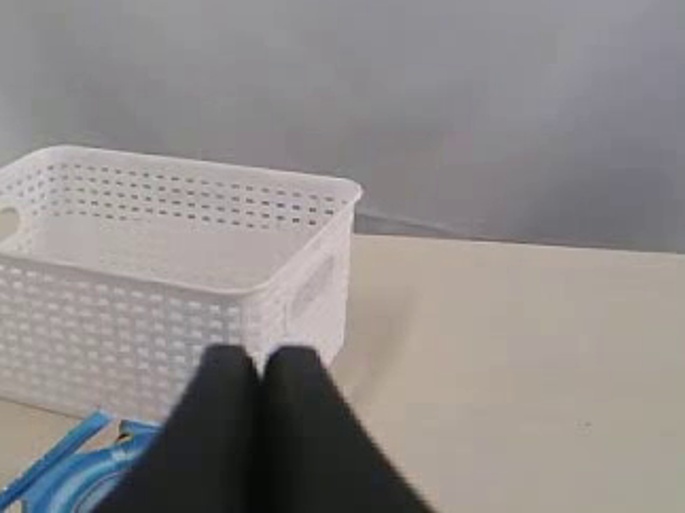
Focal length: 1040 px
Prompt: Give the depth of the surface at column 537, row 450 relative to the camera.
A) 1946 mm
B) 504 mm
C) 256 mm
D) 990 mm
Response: B

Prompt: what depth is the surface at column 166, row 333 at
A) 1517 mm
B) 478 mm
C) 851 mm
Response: B

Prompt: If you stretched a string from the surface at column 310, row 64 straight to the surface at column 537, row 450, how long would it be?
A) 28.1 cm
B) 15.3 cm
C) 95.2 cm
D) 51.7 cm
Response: D

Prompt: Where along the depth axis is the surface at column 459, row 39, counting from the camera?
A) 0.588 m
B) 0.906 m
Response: B

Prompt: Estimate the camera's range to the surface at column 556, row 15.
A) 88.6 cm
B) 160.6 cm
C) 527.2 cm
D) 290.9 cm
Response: A

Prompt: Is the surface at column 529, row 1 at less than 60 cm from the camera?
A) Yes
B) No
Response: B

